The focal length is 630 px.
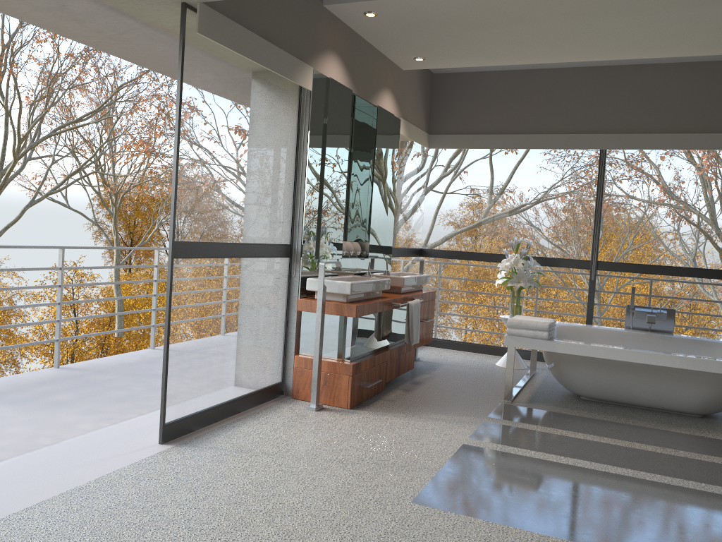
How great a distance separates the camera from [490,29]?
15.4 ft

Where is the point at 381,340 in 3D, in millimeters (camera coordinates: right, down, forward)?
(160, 583, 4814)

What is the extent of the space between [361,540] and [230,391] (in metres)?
4.29

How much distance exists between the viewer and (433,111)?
685 cm

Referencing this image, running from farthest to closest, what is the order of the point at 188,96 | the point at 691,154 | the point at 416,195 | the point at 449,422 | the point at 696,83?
the point at 691,154
the point at 416,195
the point at 696,83
the point at 188,96
the point at 449,422

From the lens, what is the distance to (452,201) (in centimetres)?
909

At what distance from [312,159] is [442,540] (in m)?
2.77

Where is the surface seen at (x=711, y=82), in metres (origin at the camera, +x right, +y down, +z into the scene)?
(3.24, -1.69, 5.79)

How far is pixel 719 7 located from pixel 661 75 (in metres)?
2.03

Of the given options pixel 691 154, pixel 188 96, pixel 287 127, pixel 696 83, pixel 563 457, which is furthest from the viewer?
pixel 691 154

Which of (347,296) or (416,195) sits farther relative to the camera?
(416,195)

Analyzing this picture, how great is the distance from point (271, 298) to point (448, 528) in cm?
425

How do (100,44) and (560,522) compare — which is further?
(100,44)

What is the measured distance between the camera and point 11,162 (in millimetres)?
23375

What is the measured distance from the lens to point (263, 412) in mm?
4030

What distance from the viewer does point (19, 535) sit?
2.29 metres

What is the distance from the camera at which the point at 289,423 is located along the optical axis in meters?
3.84

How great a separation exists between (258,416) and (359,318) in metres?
0.97

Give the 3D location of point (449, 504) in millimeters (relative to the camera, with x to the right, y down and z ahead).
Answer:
(397, 1073, 2805)

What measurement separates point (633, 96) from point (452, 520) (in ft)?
16.1

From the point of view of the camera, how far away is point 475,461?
11.1 feet

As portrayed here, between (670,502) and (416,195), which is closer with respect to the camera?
(670,502)

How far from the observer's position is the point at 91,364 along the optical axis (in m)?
5.04
